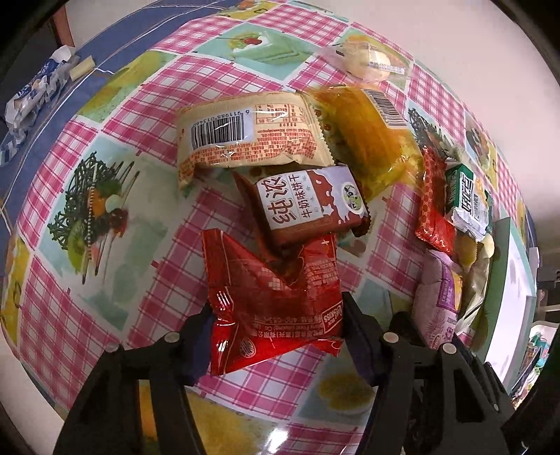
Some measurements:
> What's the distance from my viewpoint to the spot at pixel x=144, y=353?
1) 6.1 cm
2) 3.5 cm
1
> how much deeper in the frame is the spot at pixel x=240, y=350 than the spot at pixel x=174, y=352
2.4 cm
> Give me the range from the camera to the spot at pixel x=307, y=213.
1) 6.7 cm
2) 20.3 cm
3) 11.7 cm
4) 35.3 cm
3
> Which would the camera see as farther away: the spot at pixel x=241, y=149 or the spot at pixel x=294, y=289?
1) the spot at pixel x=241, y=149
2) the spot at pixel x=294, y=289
1
